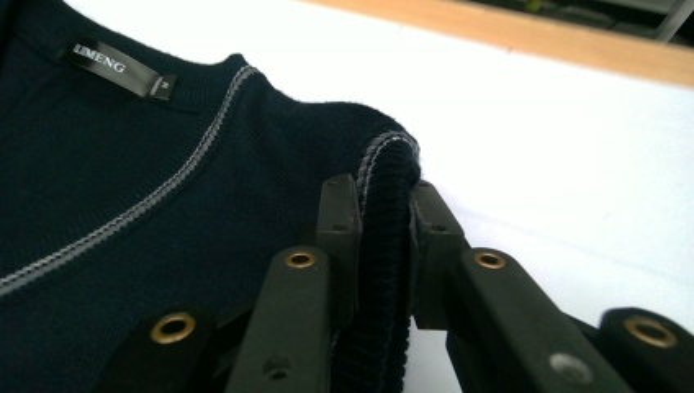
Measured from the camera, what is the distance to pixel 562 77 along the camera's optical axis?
0.24 metres

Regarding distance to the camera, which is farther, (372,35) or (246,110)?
(372,35)

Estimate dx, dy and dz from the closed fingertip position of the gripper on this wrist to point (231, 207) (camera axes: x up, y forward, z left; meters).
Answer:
(0.001, 0.053, 0.062)

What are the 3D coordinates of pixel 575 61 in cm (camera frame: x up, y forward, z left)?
(10.7, 28.0, -18.1)

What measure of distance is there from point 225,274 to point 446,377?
0.09m

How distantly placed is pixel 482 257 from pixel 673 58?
1.127 ft

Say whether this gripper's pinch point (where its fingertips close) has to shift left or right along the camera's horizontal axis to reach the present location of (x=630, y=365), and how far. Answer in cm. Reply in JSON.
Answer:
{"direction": "right", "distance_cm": 3.4}

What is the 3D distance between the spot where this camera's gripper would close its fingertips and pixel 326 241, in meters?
0.04

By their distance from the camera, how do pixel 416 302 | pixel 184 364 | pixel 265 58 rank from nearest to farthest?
pixel 184 364, pixel 416 302, pixel 265 58

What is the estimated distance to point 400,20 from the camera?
0.31 meters

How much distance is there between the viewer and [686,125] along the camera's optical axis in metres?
0.21

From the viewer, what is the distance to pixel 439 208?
0.09 m

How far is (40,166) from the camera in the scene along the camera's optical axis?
181 millimetres

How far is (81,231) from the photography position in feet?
0.53

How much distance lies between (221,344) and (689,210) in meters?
0.23

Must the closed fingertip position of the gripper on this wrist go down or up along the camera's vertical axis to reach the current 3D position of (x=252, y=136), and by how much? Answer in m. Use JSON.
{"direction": "up", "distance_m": 0.037}

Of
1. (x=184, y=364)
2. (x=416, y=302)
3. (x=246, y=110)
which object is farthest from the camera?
(x=246, y=110)

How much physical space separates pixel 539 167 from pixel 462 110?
2.21 inches

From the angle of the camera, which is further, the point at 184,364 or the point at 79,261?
the point at 79,261

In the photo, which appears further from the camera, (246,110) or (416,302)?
(246,110)

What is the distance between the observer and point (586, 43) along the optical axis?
29.7 cm

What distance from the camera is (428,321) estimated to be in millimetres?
85

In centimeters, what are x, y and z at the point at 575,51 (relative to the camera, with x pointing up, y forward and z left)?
(11.8, 28.9, -18.7)

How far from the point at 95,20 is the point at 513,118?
0.996ft

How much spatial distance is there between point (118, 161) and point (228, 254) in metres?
0.09

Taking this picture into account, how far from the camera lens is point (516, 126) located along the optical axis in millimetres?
210

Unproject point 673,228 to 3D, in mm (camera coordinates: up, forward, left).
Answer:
(-16, 171, -158)
